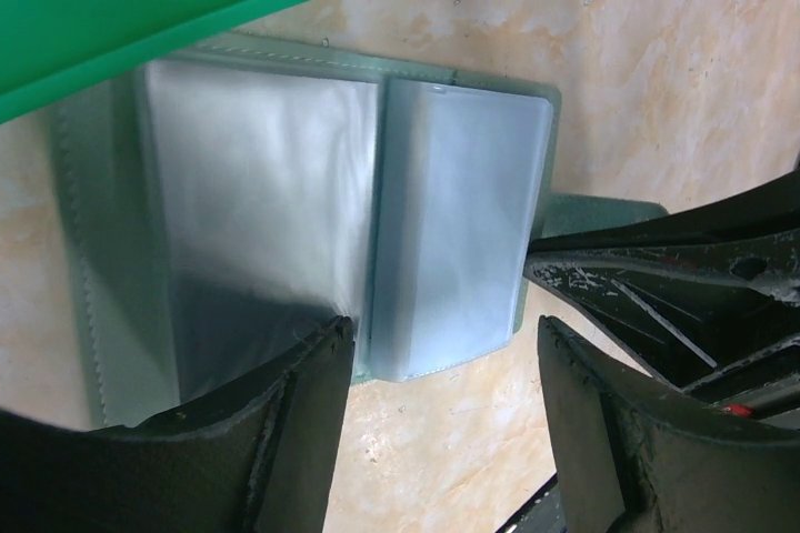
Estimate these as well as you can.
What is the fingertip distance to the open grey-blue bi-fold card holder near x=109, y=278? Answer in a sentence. The Euclidean distance from the gripper fingertips to the open grey-blue bi-fold card holder near x=109, y=278 is 0.088m.
